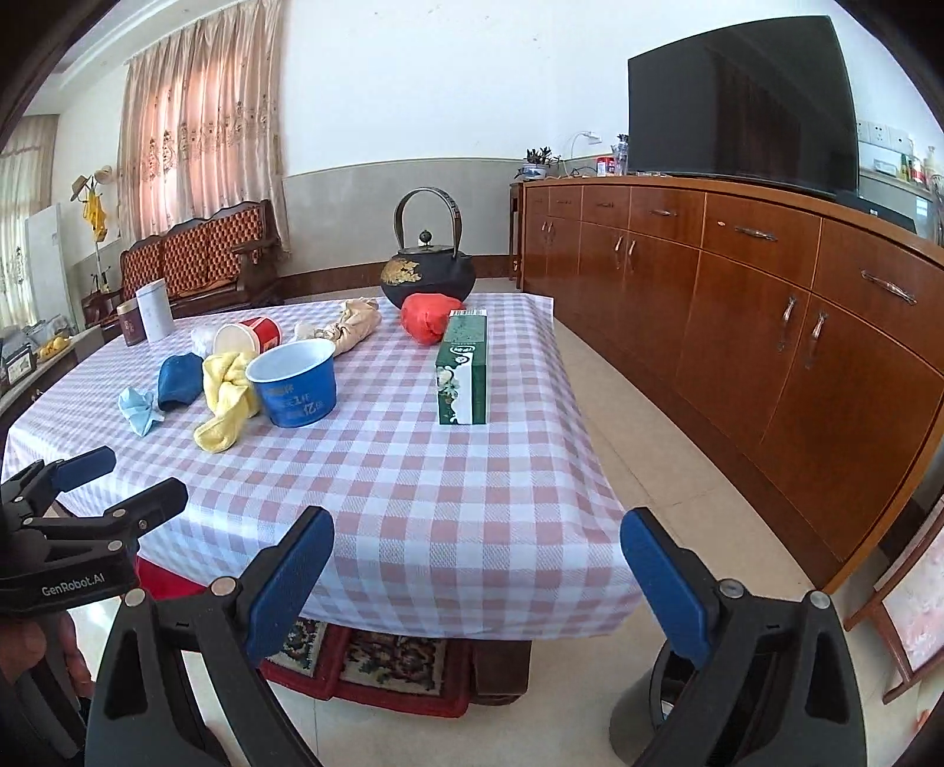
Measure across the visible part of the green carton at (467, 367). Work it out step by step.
Real size ~ 3.8 cm
Endpoints: (434, 367), (488, 367)
Apparent size = 488 - 434 = 54 px
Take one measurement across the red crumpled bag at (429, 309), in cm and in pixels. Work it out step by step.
Real size ~ 5.9 cm
Endpoints: (410, 336), (441, 294)
Apparent size = sqrt((441 - 410)**2 + (336 - 294)**2) = 52 px
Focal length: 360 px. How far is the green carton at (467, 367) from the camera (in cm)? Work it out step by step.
Distance = focal length * real size / apparent size = 360 * 3.8 / 54 = 25.3 cm
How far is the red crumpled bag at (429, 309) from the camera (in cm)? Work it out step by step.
Distance = focal length * real size / apparent size = 360 * 5.9 / 52 = 40.8 cm
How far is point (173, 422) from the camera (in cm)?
28.9
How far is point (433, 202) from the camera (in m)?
2.353
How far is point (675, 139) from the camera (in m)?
0.982
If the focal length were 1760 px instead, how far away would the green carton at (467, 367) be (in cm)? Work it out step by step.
Distance = focal length * real size / apparent size = 1760 * 3.8 / 54 = 123.9 cm
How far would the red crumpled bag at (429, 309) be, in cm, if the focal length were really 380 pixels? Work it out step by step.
Distance = focal length * real size / apparent size = 380 * 5.9 / 52 = 43.1 cm
